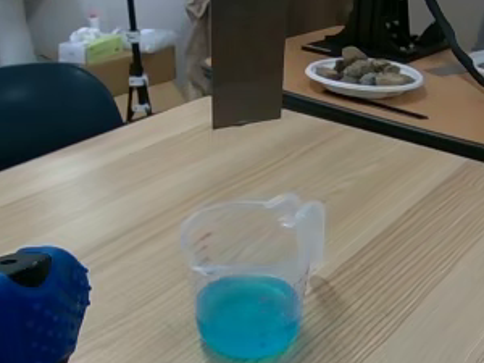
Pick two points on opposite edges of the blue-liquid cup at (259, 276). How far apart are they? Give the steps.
Real size ~ 11.3 cm
Endpoints: (249, 201), (271, 356)
Apparent size = sqrt((271 - 249)**2 + (356 - 201)**2) = 157 px
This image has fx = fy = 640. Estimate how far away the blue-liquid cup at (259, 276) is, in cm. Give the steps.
Depth = focal length * real size / apparent size = 640 * 11.3 / 157 = 46.1 cm
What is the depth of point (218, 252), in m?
0.470
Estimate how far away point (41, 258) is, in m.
0.099
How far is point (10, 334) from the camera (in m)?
0.091
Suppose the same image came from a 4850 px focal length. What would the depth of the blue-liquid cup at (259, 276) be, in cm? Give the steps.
Depth = focal length * real size / apparent size = 4850 * 11.3 / 157 = 349.1 cm
